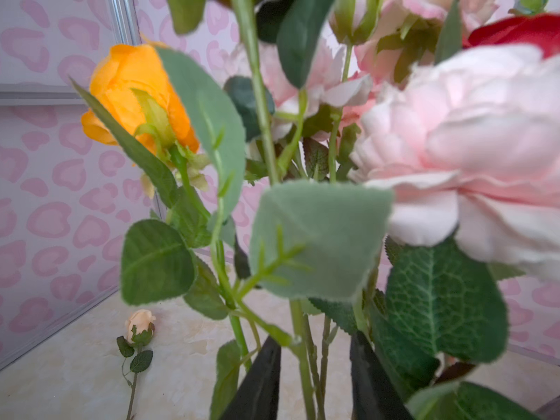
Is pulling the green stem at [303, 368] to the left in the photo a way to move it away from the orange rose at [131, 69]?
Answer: no
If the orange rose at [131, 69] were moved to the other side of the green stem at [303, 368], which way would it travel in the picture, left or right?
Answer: right
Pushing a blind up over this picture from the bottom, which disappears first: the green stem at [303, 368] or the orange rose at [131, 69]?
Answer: the green stem
